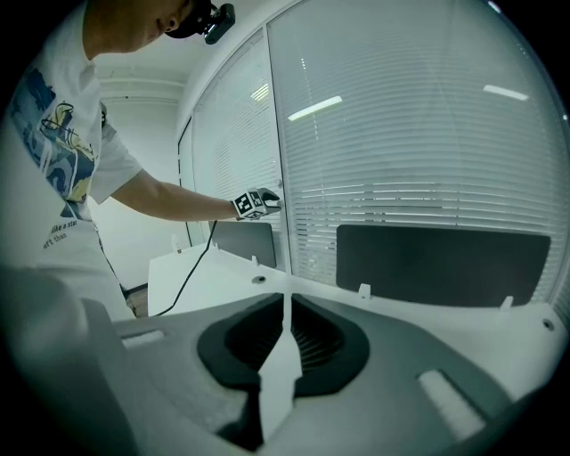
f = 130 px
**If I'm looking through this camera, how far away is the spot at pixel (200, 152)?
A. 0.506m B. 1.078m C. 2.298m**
B. 1.078m

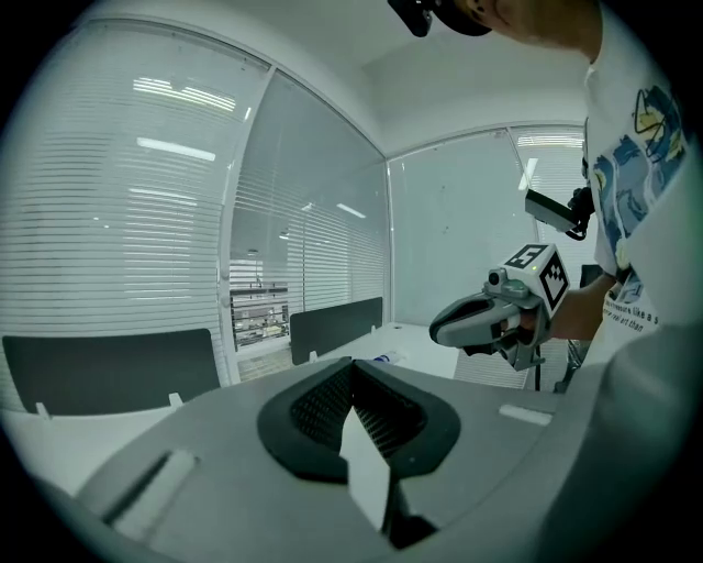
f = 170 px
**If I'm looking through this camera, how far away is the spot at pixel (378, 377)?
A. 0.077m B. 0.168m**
A. 0.077m

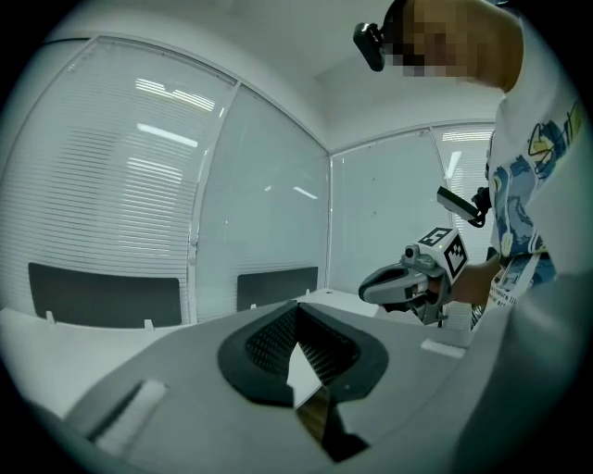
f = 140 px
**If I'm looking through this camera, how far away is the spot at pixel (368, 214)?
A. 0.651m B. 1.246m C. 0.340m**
B. 1.246m

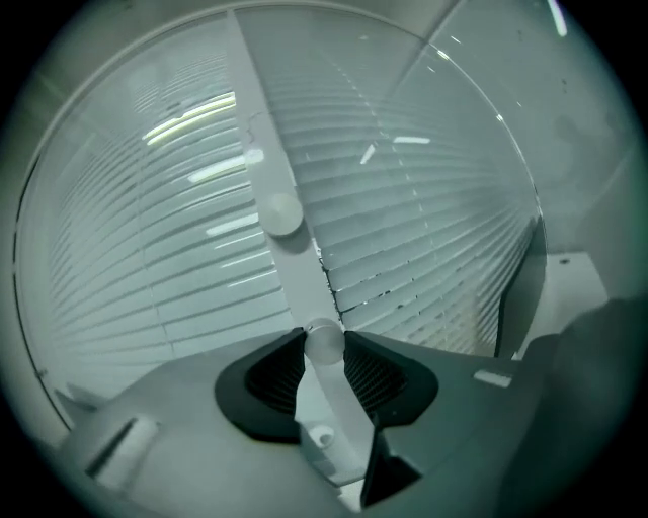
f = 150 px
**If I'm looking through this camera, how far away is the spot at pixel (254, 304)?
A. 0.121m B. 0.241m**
A. 0.121m

